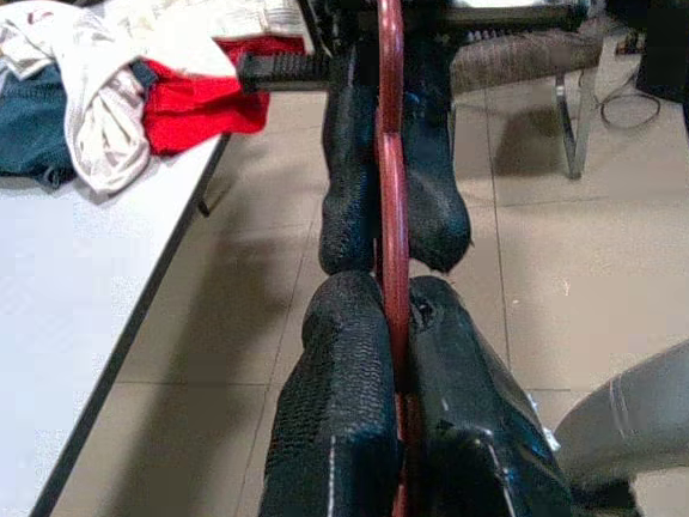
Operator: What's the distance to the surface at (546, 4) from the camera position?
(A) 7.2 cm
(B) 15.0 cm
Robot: (B) 15.0 cm
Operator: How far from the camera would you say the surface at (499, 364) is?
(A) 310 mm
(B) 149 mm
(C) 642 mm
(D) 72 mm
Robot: (D) 72 mm
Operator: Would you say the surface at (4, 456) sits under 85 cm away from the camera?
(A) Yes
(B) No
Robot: (A) Yes
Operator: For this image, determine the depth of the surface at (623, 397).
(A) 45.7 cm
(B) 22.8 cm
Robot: (A) 45.7 cm
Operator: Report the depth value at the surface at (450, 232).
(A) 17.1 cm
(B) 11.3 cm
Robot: (B) 11.3 cm
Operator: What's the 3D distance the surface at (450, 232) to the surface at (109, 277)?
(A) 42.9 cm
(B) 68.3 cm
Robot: (A) 42.9 cm
